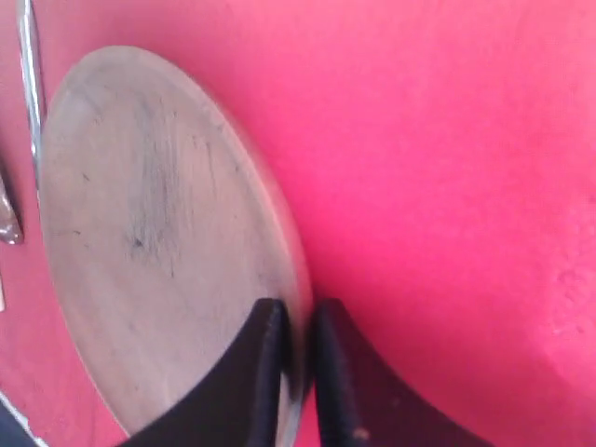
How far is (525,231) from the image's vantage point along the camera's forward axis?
8.1 cm

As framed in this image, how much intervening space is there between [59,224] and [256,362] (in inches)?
5.36

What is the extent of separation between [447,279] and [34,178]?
0.650 ft

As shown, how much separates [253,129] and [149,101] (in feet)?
0.119

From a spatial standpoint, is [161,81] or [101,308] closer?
[161,81]

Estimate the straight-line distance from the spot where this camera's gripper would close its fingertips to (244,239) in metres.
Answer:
0.029

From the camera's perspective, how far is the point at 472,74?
8.1cm

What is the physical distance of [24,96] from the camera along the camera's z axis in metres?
0.200

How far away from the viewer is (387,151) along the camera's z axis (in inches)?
3.70

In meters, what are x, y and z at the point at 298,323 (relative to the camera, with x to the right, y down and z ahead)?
(0.001, 0.027, 0.106)

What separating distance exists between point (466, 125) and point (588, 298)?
0.117ft

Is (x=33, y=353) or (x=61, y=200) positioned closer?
(x=61, y=200)

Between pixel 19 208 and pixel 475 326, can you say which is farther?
pixel 19 208

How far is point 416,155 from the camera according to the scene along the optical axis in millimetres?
90

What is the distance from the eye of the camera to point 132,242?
15.7cm

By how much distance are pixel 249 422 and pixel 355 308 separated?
4.8 centimetres

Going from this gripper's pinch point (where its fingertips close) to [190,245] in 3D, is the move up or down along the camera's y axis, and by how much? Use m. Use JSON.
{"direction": "up", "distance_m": 0.022}

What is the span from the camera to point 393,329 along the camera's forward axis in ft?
0.338

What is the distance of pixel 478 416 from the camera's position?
95mm

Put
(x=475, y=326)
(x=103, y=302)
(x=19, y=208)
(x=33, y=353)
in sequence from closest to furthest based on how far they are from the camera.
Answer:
(x=475, y=326), (x=103, y=302), (x=19, y=208), (x=33, y=353)

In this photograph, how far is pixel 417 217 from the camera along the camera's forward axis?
93 millimetres

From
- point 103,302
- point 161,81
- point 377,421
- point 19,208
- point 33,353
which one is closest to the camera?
point 377,421

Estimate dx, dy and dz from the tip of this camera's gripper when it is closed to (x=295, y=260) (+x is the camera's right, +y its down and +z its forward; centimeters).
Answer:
(-0.2, -2.0, -0.7)

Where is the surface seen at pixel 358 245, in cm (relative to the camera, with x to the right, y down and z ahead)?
(1.4, 0.9, 10.4)

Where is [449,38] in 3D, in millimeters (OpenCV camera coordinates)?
(27, -29, 82)

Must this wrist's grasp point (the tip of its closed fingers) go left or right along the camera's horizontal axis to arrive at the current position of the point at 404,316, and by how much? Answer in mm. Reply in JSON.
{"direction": "right", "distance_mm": 22}
